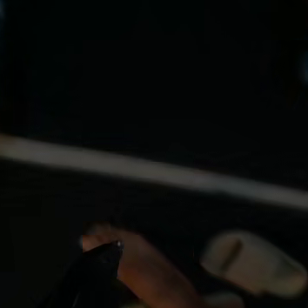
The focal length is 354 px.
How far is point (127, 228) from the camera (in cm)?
58.3
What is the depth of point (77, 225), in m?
0.564
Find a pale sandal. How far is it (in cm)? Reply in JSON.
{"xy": [251, 267], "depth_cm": 61.6}
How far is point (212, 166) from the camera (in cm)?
58.7
